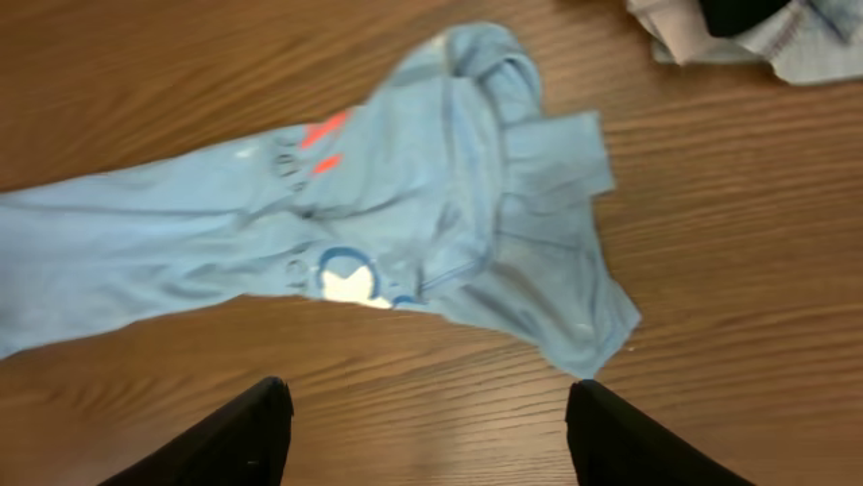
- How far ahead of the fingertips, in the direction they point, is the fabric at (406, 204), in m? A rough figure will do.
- About 0.25 meters.
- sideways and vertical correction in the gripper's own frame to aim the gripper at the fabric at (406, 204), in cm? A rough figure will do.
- Left: 2 centimeters; down: 4 centimeters.
